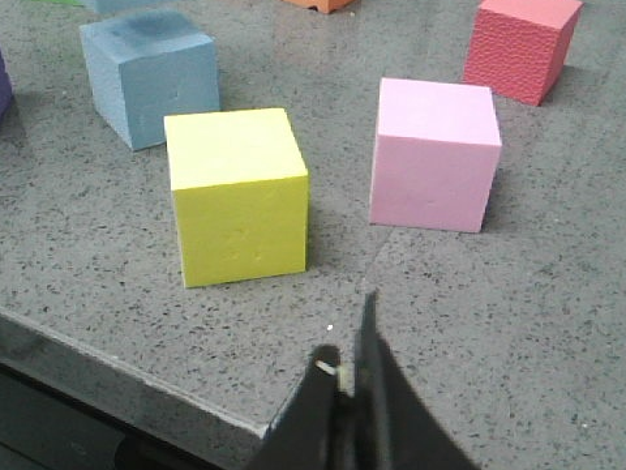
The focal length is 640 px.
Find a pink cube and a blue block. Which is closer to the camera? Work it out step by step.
Pink cube: pixel (438, 139), depth ≈ 32.2 cm
Blue block: pixel (151, 64), depth ≈ 37.2 cm
Compare the depths: 32.2 < 37.2
Closer: pink cube
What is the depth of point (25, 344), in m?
0.30
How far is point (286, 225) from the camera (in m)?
0.30
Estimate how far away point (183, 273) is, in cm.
32.1
